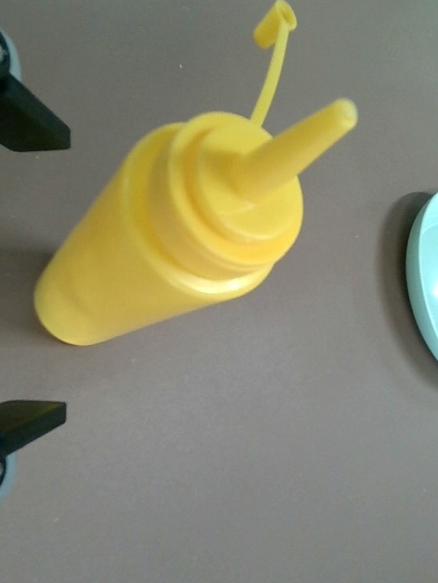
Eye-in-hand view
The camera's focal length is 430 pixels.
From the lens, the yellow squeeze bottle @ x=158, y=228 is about 9.4 centimetres away.
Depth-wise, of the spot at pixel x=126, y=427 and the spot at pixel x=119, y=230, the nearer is the spot at pixel x=119, y=230.
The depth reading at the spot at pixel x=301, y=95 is 35.7 centimetres.
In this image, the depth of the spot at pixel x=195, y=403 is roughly 24.5 centimetres.
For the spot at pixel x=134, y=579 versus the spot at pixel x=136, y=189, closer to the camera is the spot at pixel x=136, y=189.
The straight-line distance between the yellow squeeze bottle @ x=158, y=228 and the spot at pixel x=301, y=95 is 31.2 centimetres.
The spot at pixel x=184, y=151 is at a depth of 9.3 centimetres.
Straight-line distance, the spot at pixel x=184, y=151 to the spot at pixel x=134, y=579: 21.1 centimetres.
